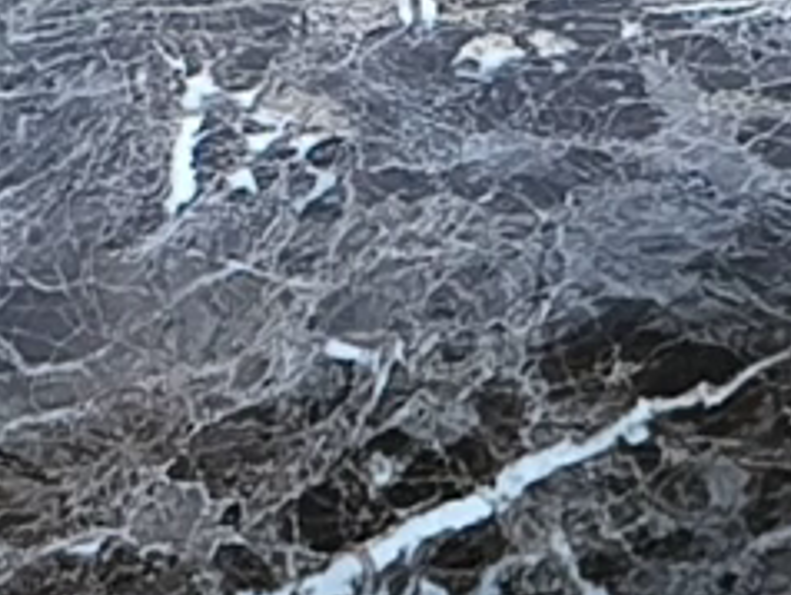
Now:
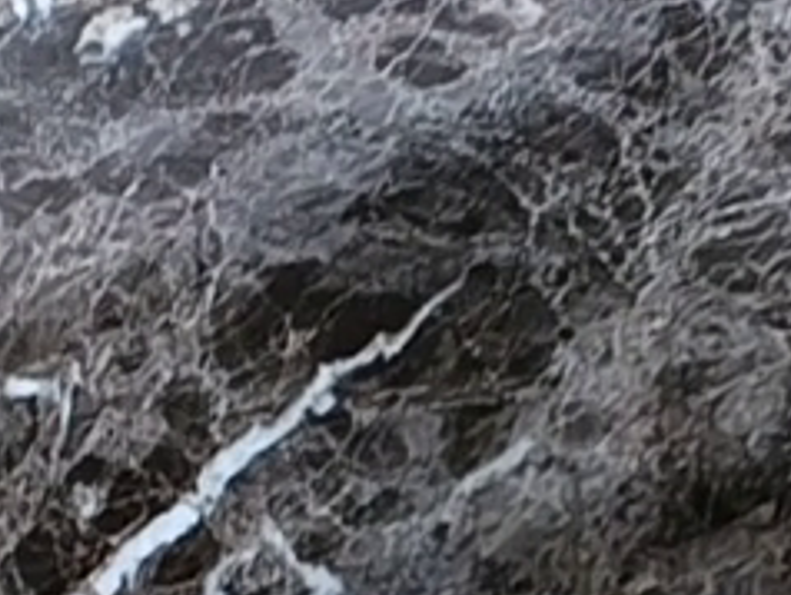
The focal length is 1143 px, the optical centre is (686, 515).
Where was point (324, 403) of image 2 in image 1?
[637, 435]
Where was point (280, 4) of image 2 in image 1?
[654, 65]
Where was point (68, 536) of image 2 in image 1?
[355, 499]
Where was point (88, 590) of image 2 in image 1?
[363, 553]
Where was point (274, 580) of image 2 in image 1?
[552, 588]
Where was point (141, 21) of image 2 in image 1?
[519, 51]
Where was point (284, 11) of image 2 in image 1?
[657, 72]
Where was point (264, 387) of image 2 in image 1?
[581, 406]
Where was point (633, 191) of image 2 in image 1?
out of view
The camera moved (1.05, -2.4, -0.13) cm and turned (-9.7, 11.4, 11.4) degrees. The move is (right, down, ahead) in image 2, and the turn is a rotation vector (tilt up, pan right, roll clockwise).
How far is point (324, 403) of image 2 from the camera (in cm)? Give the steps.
In image 1: (637, 435)
Lens distortion: too large to triangulate
Depth ~ 20.8 cm
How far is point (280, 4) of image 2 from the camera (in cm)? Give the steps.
In image 1: (654, 65)
Lens distortion: too large to triangulate
Depth ~ 22.4 cm
